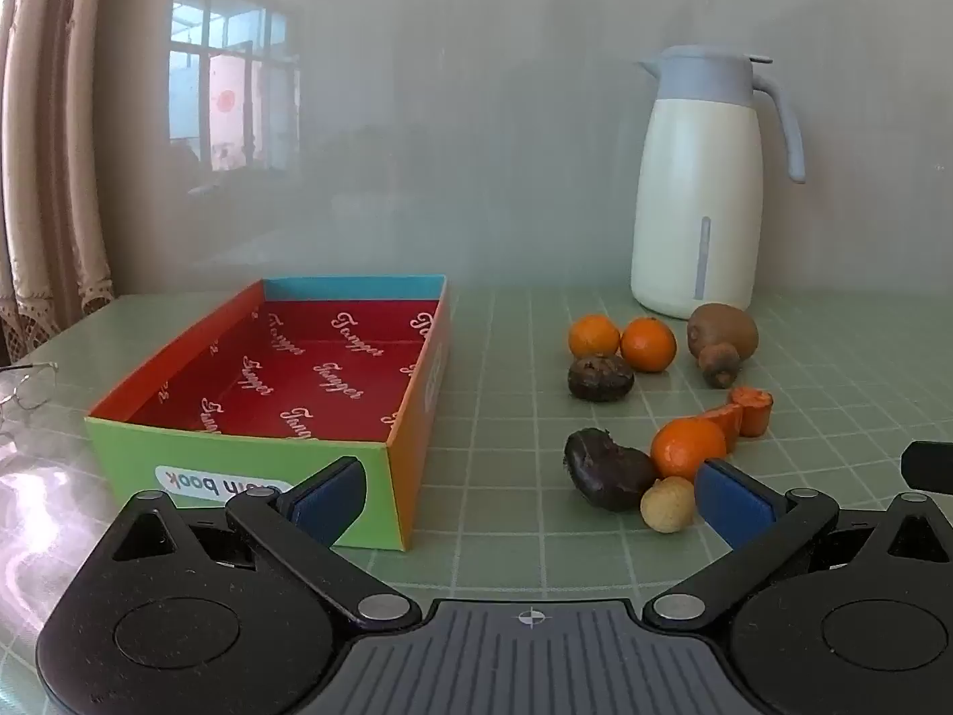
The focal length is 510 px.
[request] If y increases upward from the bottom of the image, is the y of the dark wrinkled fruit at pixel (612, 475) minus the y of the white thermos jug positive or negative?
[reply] Negative
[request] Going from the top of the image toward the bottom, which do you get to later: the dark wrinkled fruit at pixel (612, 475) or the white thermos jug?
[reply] The dark wrinkled fruit
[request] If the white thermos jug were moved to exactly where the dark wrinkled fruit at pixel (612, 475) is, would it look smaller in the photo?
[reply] No
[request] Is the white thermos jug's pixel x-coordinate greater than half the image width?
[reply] Yes
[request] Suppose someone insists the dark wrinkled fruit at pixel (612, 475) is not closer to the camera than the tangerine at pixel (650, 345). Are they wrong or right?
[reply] Wrong
